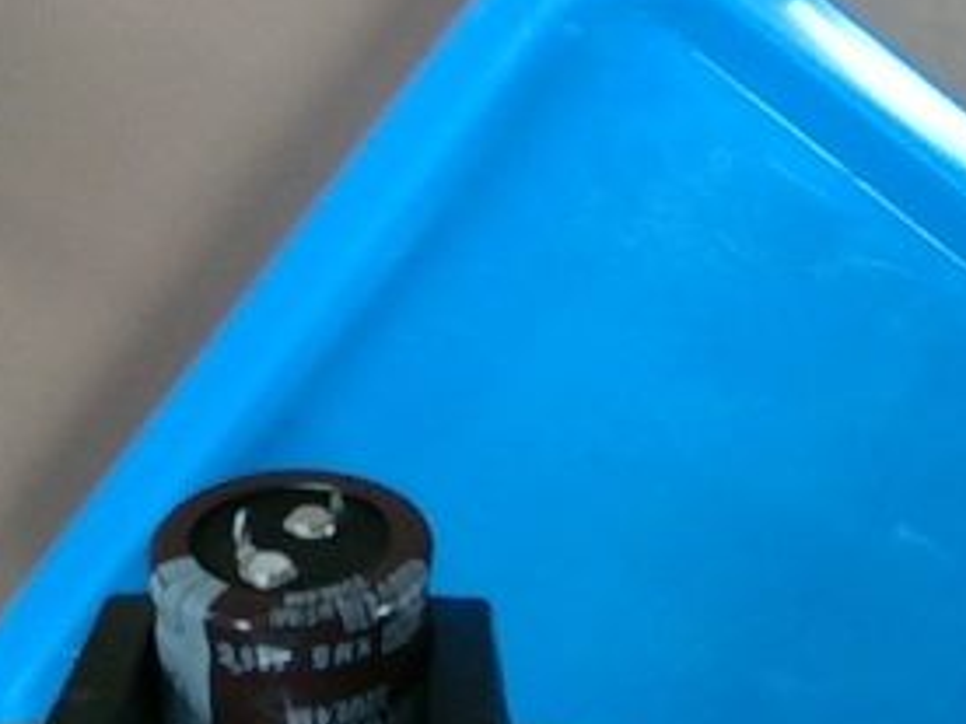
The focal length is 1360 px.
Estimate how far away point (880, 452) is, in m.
0.316
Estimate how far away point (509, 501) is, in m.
0.322
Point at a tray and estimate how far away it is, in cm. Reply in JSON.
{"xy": [813, 438], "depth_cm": 31.6}
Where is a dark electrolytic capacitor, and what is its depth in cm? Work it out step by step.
Pixel: (285, 578)
Opposite edges: (169, 722), (425, 722)
Size in the image = 425 − 169 = 256 px
Real size ≈ 2.6 cm
Distance from the camera = focal length × real size / size in the image = 1360 × 2.6 / 256 = 13.8 cm
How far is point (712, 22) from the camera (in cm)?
27.5
